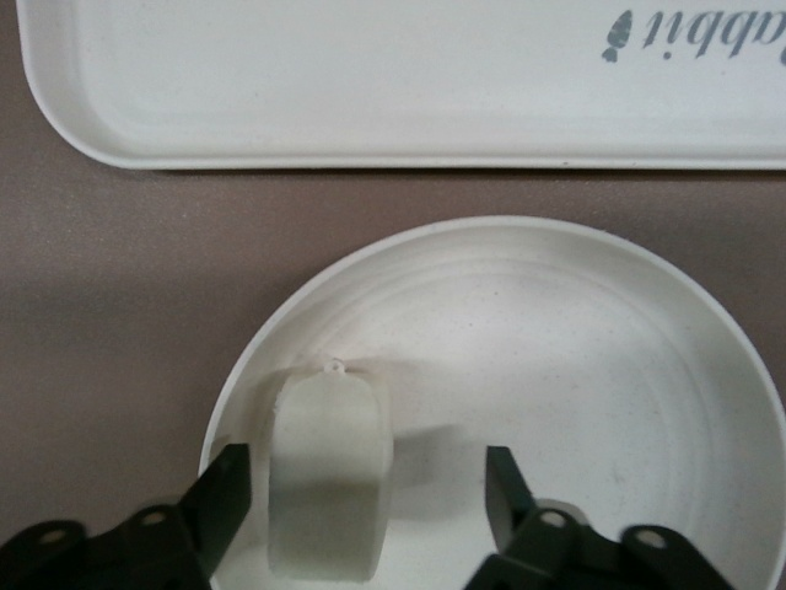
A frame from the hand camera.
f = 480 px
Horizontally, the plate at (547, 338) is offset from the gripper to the right.
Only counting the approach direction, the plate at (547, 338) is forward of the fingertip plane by 1.1 cm.
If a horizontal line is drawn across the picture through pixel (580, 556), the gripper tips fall above it.
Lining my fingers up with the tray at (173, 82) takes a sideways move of 6.3 cm to the left.
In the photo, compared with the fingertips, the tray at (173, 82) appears higher.
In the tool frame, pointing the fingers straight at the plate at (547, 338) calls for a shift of 6.4 cm to the right and 4.8 cm up.
